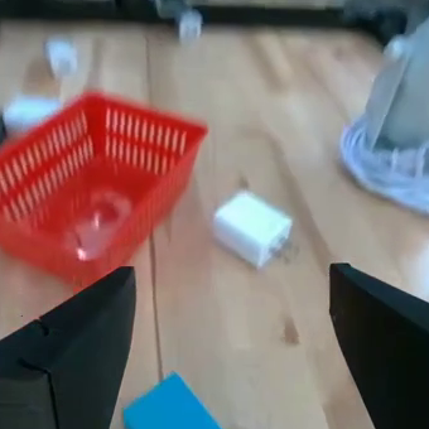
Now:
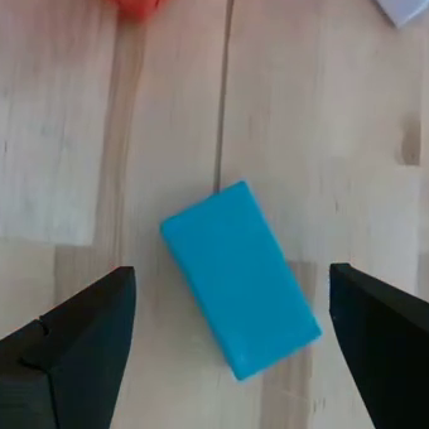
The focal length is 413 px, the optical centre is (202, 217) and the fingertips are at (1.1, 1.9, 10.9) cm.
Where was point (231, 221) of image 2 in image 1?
[171, 399]
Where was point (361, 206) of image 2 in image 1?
[268, 379]
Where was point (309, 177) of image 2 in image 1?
[225, 366]
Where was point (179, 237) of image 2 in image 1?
[136, 417]
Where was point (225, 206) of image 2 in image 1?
[166, 392]
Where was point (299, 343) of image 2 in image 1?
out of view
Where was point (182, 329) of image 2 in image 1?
out of view
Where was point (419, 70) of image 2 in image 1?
[278, 288]
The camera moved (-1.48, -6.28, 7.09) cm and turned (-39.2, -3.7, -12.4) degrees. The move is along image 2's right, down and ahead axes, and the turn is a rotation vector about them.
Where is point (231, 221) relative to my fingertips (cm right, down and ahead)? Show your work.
Match in image 1: (171, 399)
Lens distortion: small
With the camera's turn undone = (171, 399) rotated by (39.2, 3.7, 12.4) degrees = (194, 98)
Parallax in y = 98 − 221 = -123 px
Pixels from centre = 98 − 217 = -119 px
Depth = (focal length × move down − pixels from centre × move ahead) / parallax = (413 × (-6.28) − (-119) × 7.09) / (-123) = (-2593.64 − (-843.71)) / (-123) = -1749.93 / (-123) = 14.2 cm
Right of the camera = (x − centre x) × depth / focal length = (231 − 202) × 14.2 / 413 = 1.0 cm
Down from the camera = (y − centre y) × depth / focal length = (221 − 217) × 14.2 / 413 = 0.1 cm
From the fingertips = (right, down, depth) − fingertips = (1.0, 0.1, 14.2) − (1.1, 1.9, 10.9) = (-0.1, -1.8, 3.3) cm
Between the fingers? no
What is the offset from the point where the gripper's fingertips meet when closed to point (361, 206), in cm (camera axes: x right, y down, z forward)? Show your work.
Match in image 1: (268, 379)
Lens distortion: small
With the camera's turn undone = (268, 379) rotated by (39.2, 3.7, 12.4) degrees = (289, 100)
Parallax in y = 100 − 206 = -106 px
Pixels from centre = 100 − 217 = -117 px
Depth = (focal length × move down − pixels from centre × move ahead) / parallax = (413 × (-6.28) − (-117) × 7.09) / (-106) = (-2593.64 − (-829.53)) / (-106) = -1764.11 / (-106) = 16.6 cm
Right of the camera = (x − centre x) × depth / focal length = (361 − 202) × 16.6 / 413 = 6.4 cm
Down from the camera = (y − centre y) × depth / focal length = (206 − 217) × 16.6 / 413 = -0.4 cm
From the fingertips = (right, down, depth) − fingertips = (6.4, -0.4, 16.6) − (1.1, 1.9, 10.9) = (5.3, -2.3, 5.7) cm
Between the fingers? no
